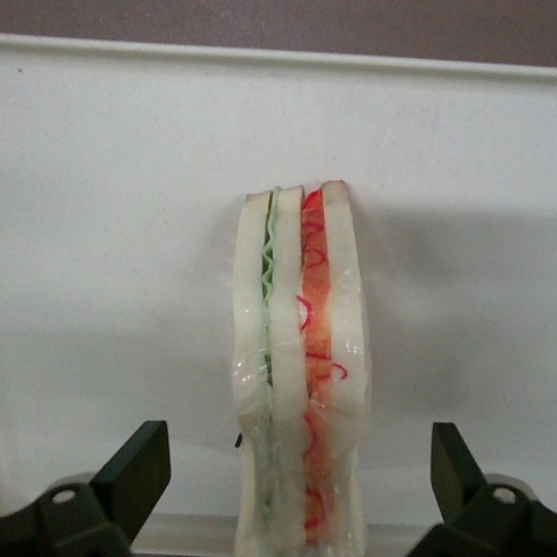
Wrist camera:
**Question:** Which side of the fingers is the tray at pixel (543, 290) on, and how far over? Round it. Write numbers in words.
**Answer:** four inches right

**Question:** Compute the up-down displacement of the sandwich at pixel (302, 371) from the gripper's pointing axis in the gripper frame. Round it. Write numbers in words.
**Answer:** one inch up

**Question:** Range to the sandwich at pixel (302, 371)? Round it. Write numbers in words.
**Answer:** six inches

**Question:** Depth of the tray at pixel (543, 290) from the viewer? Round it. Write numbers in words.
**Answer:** nine inches

